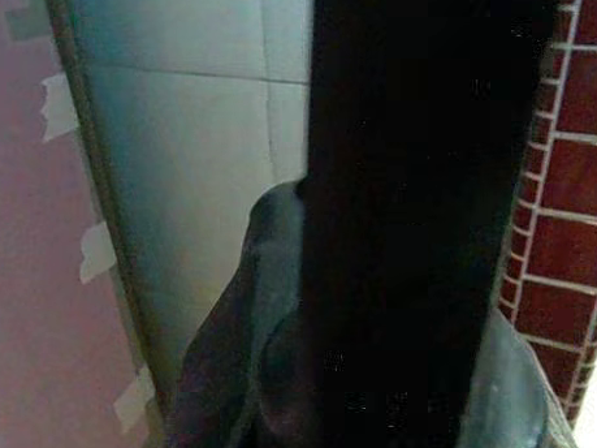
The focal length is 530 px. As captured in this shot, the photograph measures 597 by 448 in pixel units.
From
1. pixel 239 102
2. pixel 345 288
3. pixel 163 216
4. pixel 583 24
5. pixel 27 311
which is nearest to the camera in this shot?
pixel 345 288

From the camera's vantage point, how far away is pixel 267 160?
433 mm

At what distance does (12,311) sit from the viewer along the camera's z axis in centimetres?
32.5

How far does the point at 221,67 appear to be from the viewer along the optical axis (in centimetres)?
41.1

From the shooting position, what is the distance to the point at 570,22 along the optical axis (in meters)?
0.279

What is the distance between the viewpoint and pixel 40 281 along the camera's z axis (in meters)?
0.343

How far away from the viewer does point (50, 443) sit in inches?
14.41

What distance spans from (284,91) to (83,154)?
0.490 feet

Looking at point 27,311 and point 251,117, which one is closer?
point 27,311

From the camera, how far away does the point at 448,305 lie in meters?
0.059

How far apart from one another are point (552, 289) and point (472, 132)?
0.345m

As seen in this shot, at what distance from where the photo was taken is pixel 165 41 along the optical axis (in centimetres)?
42.3

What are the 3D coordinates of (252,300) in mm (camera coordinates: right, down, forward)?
(-6, 10, 72)

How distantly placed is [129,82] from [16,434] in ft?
0.934

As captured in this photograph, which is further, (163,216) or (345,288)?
(163,216)

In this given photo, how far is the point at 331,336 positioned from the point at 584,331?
36.3 centimetres

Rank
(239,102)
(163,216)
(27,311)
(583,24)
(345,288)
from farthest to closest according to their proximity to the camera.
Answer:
1. (163,216)
2. (239,102)
3. (27,311)
4. (583,24)
5. (345,288)

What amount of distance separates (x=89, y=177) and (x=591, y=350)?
371 mm

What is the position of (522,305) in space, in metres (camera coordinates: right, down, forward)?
(0.158, 0.057, 0.378)

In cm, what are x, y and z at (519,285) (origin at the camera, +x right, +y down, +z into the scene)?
(15.4, 4.3, 37.2)

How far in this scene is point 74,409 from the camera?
384mm

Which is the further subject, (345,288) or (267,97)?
(267,97)

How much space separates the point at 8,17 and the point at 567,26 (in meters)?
0.311
